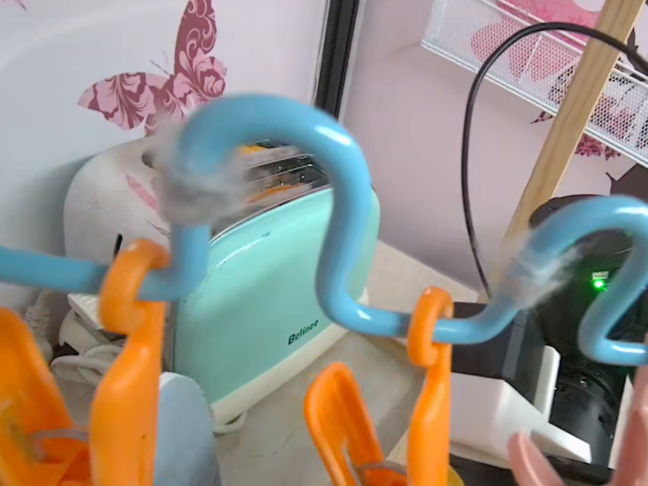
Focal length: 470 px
Please report the distance between the lens and the point at [11, 28]. A rough figure will do.
Answer:
about 42 cm
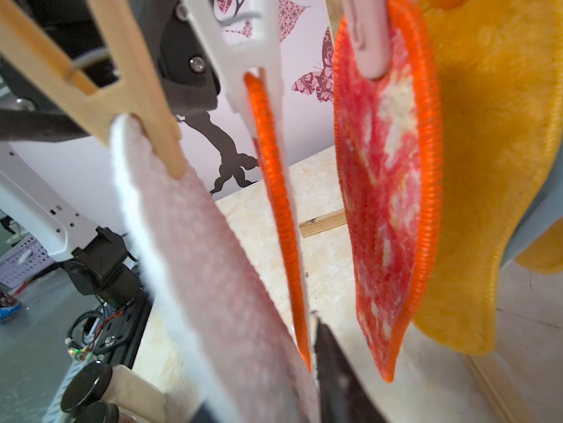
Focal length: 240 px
Please report the distance between the lens and the point at [213, 148]. A rough figure will do.
Answer:
about 69 cm
